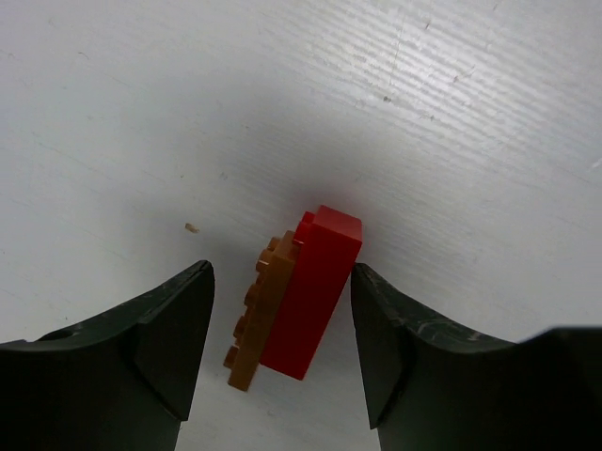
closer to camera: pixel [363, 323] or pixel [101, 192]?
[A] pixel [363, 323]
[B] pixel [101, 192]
[A] pixel [363, 323]
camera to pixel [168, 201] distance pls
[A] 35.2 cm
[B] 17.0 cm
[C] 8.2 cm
[B] 17.0 cm
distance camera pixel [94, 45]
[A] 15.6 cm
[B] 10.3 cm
[A] 15.6 cm
